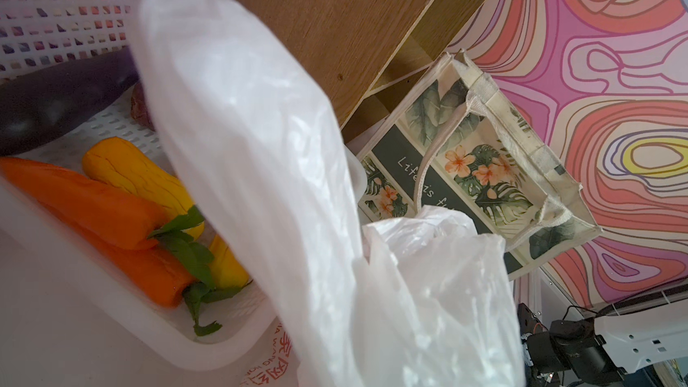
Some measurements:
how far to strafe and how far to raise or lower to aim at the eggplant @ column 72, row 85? 297 millimeters to the left; 47 millimeters up
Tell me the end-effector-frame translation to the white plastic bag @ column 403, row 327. 7 millimeters to the right; 18 millimeters up; 9 millimeters back
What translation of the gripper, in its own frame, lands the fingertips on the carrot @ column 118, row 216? 211 millimeters to the left; 35 millimeters down; 129 millimeters forward
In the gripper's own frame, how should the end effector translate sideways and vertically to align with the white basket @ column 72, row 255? 187 millimeters to the left; 25 millimeters down
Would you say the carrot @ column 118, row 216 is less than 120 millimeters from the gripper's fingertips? nope
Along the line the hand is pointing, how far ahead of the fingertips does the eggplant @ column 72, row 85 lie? 220 millimeters
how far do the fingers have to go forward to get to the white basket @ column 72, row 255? 72 millimeters
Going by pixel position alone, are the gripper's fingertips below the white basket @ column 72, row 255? yep
